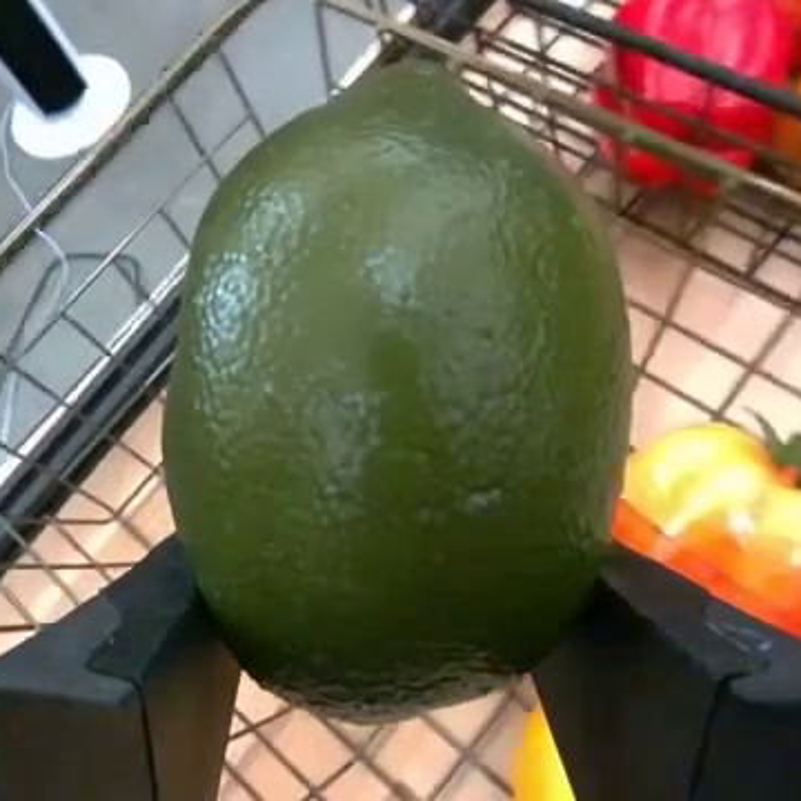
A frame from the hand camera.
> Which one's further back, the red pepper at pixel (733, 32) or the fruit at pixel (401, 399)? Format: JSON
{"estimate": "red pepper"}
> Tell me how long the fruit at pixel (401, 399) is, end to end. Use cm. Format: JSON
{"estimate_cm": 7.2}
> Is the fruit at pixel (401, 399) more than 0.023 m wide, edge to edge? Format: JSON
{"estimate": true}
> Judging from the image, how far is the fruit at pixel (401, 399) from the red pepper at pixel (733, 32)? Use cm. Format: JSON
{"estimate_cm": 27.2}
